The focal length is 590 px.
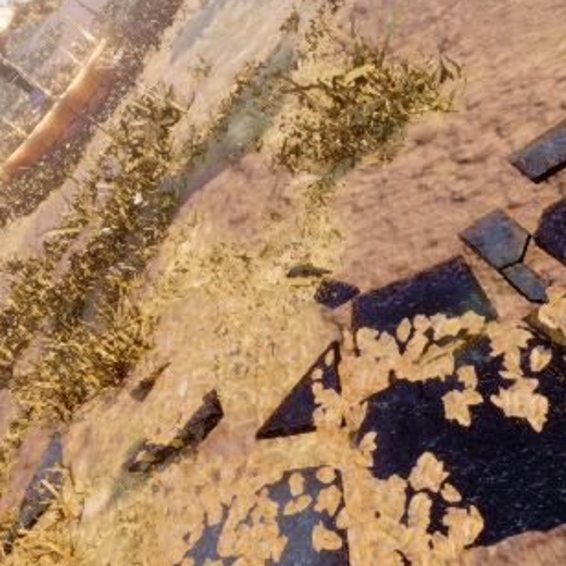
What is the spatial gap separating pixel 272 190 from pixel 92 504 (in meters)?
3.96

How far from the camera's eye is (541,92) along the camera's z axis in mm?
4948

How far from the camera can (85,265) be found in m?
10.4

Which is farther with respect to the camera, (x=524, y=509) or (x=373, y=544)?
(x=373, y=544)

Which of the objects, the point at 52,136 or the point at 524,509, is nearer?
the point at 524,509

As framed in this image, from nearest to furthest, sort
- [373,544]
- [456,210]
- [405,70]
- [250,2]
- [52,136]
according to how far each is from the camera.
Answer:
[373,544] < [456,210] < [405,70] < [250,2] < [52,136]

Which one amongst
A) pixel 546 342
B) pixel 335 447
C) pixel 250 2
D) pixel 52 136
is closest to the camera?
pixel 546 342

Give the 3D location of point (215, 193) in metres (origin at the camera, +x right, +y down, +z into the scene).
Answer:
(-0.98, -1.34, 8.40)

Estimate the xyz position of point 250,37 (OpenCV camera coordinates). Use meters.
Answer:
(-0.70, -5.32, 12.01)

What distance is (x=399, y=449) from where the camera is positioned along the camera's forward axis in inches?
158

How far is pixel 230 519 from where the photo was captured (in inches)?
195

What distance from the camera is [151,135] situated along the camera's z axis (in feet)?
37.1

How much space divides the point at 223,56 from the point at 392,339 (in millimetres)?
10147

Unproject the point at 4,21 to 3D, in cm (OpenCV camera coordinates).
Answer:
(-1074, -1012, 2102)

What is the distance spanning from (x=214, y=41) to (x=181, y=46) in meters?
3.63

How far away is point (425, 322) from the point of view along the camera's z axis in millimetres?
4491

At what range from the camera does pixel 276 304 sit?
5.80 metres

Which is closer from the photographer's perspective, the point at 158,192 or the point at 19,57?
the point at 158,192

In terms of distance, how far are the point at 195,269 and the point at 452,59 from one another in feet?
12.9

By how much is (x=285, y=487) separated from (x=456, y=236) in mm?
2367

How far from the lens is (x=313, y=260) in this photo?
612cm

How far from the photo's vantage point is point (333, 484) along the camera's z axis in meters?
4.41

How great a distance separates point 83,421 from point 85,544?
1678 mm
